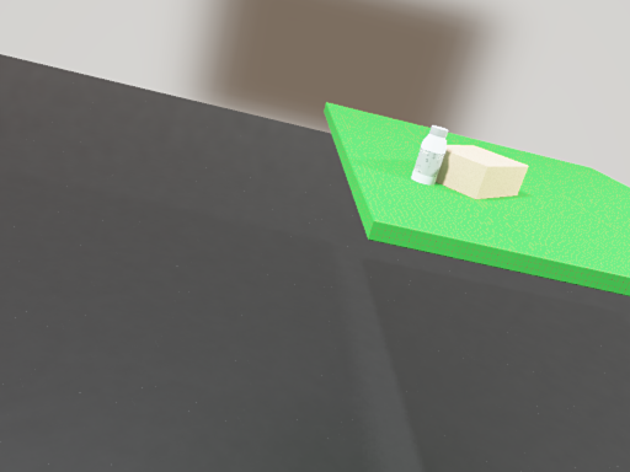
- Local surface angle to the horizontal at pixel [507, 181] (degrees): 90
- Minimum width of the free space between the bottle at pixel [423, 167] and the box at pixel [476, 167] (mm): 8
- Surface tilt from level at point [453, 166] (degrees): 90
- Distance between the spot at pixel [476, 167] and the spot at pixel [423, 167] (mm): 90
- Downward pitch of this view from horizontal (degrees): 20
